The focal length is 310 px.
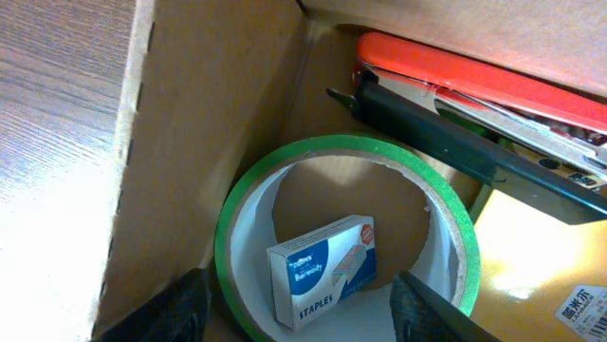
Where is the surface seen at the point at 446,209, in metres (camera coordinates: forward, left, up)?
(0.093, -0.044, -0.012)

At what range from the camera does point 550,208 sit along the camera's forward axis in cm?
10.8

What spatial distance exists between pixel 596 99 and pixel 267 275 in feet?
0.464

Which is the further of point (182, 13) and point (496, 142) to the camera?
point (496, 142)

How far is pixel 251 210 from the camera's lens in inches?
4.69

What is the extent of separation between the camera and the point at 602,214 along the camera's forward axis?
3.83 inches

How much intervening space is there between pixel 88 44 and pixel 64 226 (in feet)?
0.371

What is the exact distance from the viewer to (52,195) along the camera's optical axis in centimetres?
19.0

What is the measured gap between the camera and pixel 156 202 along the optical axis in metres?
0.068

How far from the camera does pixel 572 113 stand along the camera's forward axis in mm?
104

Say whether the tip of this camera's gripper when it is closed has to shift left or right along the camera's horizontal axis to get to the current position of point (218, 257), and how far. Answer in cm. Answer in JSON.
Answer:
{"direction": "left", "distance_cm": 3.0}

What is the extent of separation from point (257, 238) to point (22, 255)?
187 millimetres

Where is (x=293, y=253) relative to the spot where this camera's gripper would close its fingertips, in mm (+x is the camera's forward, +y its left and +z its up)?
(15, 2, 5)

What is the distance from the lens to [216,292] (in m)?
0.123

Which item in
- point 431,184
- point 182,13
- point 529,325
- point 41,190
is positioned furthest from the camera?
point 41,190

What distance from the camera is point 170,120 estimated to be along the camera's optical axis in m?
0.062

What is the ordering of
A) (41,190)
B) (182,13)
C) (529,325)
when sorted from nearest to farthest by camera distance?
(182,13), (529,325), (41,190)

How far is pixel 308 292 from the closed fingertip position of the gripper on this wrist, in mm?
22

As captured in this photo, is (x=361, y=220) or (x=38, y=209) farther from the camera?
(x=38, y=209)

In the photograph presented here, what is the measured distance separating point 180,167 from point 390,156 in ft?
0.195

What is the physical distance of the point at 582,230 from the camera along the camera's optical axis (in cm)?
11.3

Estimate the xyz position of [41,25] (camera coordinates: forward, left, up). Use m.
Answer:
(0.168, 0.143, 0.080)

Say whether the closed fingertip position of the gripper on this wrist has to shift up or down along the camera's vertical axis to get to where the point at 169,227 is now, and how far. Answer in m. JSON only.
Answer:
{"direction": "up", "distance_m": 0.020}

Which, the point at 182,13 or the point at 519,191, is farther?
the point at 519,191

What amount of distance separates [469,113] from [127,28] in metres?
0.166

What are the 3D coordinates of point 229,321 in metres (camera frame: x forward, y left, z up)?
(0.124, 0.029, -0.061)

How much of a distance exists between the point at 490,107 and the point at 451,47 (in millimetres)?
26
